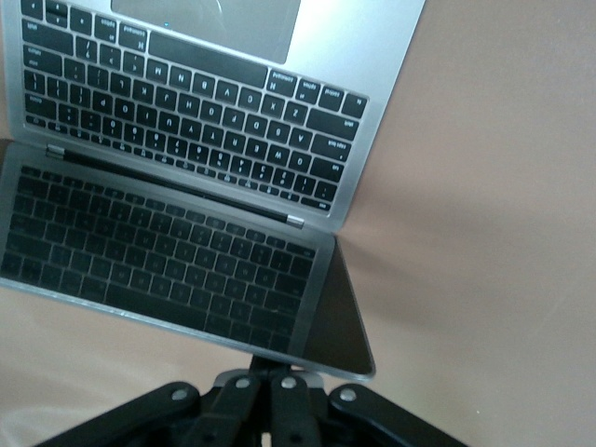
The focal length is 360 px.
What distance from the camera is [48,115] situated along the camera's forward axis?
303 millimetres

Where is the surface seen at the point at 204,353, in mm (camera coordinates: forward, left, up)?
(405, 108, -145)

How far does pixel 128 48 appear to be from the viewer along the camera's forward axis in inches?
10.93

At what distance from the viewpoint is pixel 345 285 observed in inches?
9.42

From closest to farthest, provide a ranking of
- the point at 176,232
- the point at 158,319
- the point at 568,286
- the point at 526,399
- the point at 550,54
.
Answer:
1. the point at 158,319
2. the point at 176,232
3. the point at 550,54
4. the point at 568,286
5. the point at 526,399

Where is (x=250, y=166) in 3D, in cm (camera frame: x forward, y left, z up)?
(30.7, 4.3, 5.0)

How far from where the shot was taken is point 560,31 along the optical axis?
26.2 cm

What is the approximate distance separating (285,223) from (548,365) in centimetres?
32.3

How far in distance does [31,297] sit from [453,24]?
0.484 metres

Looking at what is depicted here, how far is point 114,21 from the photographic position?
0.270 meters

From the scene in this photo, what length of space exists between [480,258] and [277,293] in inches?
8.86

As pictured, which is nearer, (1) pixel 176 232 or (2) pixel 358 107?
(1) pixel 176 232

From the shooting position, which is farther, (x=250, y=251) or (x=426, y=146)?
(x=426, y=146)

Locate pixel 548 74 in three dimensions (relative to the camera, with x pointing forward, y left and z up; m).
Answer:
(0.273, -0.190, 0.115)

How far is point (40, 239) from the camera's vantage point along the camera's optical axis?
19.6 centimetres

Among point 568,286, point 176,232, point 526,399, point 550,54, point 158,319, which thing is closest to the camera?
point 158,319

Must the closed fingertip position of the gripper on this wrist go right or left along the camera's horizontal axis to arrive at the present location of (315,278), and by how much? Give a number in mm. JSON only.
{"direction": "right", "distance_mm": 21}

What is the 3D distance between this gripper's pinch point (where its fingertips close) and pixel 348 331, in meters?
0.043

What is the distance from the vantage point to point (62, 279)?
0.552 ft

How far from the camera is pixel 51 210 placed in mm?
227

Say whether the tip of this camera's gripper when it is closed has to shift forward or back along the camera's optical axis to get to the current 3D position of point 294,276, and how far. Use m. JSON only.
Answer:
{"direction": "forward", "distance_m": 0.070}

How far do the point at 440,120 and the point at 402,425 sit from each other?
255 mm

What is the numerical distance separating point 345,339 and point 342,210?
0.520 feet

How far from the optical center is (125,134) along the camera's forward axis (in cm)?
30.3

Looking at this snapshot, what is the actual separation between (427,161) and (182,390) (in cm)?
26.4

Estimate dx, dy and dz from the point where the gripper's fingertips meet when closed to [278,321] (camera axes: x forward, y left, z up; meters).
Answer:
(0.016, 0.000, 0.012)
